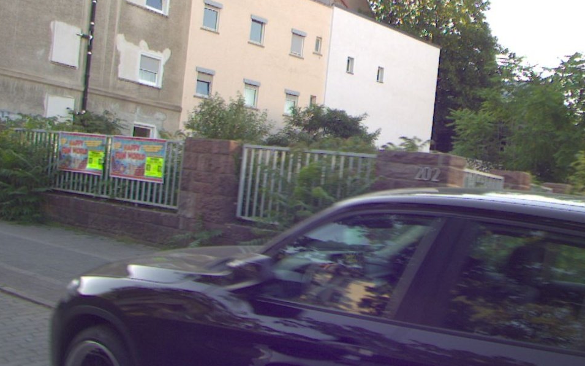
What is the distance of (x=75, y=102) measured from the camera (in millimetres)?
29552

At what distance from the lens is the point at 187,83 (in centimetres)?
3414

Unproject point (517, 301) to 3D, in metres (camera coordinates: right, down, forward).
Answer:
(1.07, 0.54, 2.75)

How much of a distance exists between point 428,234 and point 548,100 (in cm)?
1403

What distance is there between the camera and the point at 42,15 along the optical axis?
2811cm

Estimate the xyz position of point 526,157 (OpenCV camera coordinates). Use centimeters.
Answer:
(799, -85, 1988)

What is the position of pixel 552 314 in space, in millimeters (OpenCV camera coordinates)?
(1456, 710, 3227)

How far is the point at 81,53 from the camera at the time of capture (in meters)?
29.6

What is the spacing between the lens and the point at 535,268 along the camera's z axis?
3.02 metres

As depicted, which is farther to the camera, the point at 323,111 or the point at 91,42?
the point at 323,111

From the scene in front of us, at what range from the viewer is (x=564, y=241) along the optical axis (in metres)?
1.96

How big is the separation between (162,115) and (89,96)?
411 cm

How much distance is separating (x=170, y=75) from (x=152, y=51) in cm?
155

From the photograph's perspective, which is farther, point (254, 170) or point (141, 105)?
point (141, 105)

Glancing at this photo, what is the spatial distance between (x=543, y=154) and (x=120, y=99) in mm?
20994

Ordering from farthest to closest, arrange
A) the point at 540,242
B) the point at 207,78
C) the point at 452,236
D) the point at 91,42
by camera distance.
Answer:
the point at 207,78 > the point at 91,42 > the point at 452,236 > the point at 540,242

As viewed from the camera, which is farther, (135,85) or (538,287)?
(135,85)

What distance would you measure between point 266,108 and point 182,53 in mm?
6181

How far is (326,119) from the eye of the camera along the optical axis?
32.5 meters

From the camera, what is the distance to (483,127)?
878 inches

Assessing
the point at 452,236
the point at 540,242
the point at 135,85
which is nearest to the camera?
the point at 540,242

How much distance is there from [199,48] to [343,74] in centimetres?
1061

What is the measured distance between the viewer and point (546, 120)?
14797 millimetres
